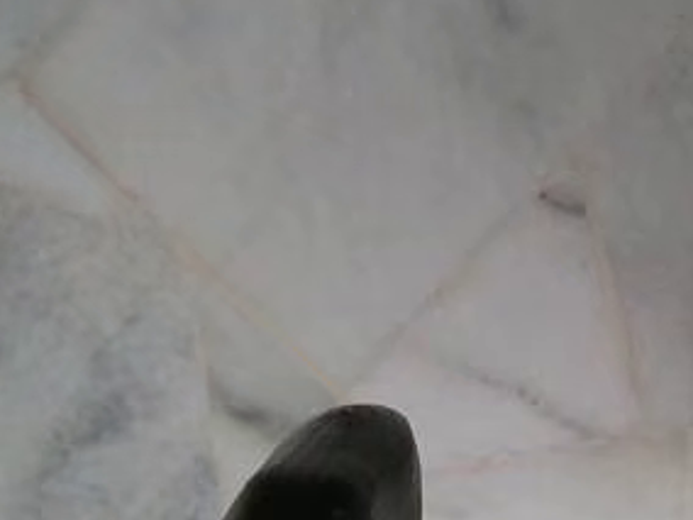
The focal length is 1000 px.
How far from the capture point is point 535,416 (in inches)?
26.08

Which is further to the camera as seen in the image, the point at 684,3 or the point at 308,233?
the point at 308,233

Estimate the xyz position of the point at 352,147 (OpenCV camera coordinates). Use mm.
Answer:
(6, -75, 697)

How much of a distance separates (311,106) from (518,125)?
0.472ft

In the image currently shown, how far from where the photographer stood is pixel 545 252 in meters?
0.656

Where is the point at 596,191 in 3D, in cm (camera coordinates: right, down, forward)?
(16.4, -4.6, 64.5)

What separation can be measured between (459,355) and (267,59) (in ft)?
0.791

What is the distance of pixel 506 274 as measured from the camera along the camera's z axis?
0.665 m

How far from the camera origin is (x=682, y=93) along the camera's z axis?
0.626 metres

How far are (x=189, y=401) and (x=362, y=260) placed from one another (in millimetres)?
169

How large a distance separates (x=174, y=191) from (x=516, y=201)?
24.5 cm

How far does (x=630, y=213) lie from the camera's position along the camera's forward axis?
638 mm

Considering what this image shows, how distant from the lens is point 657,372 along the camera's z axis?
63.5 cm

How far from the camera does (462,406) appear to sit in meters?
0.678

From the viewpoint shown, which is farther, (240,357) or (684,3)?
(240,357)

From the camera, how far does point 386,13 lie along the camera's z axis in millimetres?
687

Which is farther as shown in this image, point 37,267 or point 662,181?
point 37,267

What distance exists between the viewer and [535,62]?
2.151 ft

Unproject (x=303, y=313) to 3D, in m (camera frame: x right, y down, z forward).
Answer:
(-0.028, 0.038, 0.712)

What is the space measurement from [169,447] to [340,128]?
26.5 centimetres

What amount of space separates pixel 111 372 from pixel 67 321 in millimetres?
50
